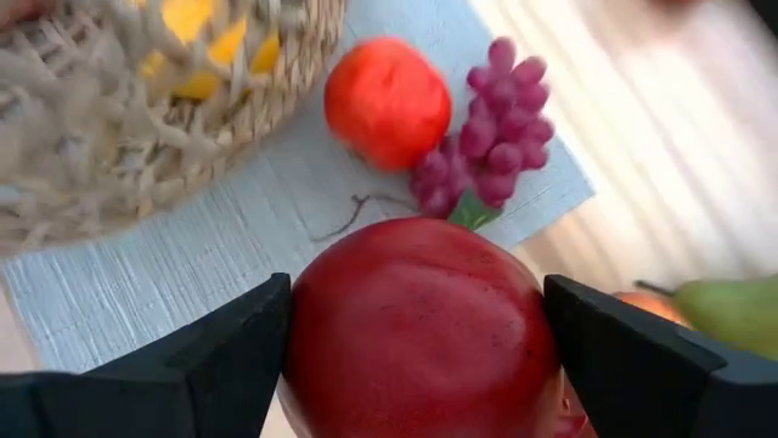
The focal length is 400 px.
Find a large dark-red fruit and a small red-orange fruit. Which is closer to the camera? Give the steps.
Large dark-red fruit: pixel (418, 329), depth: about 8.7 cm
Small red-orange fruit: pixel (388, 100), depth: about 20.4 cm
Comparison: 8.7 < 20.4
Closer to the camera: large dark-red fruit
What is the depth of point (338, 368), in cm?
8.7
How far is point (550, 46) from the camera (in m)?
0.298
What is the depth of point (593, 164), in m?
0.281
